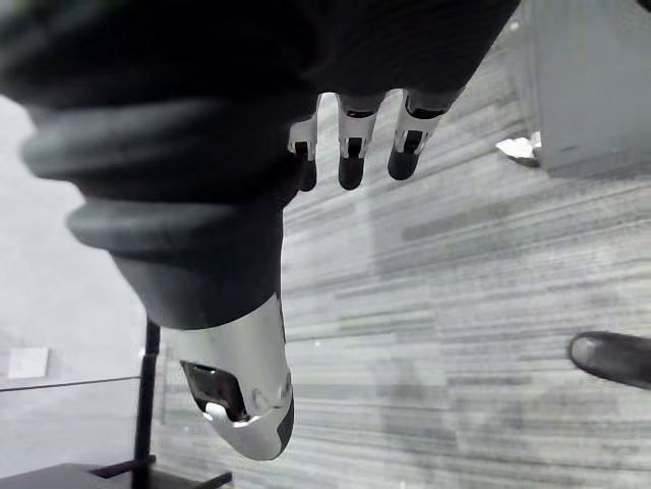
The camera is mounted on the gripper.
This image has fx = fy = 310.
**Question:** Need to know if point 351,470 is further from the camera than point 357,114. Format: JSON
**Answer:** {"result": true}

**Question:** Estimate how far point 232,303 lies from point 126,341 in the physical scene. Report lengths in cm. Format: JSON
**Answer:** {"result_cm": 121}

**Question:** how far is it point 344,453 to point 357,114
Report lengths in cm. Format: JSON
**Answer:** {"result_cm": 72}

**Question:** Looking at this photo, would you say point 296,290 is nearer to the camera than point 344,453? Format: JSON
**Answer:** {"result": false}

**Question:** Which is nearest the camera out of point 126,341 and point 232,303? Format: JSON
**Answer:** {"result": "point 232,303"}

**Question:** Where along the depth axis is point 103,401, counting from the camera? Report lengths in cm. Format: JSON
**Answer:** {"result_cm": 95}

